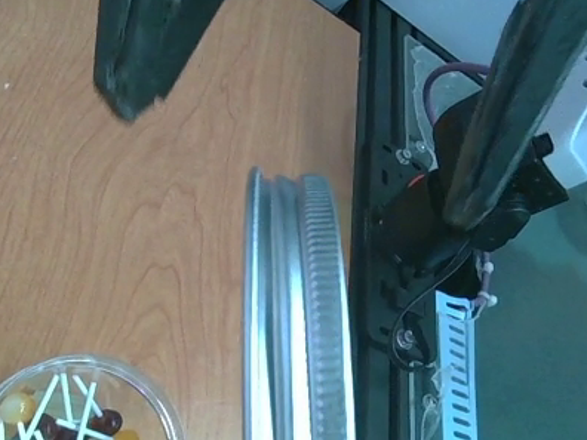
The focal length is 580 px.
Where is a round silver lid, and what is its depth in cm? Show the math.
Location: (300, 402)
Endpoints: (245, 408), (353, 408)
Size in pixels = 353 − 245 = 108 px
Actual size ≈ 1.2 cm
Distance = focal length × actual size / size in pixels = 580 × 1.2 / 108 = 6.4 cm
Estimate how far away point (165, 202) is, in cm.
36.4
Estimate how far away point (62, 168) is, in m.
0.332
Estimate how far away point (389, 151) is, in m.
0.515
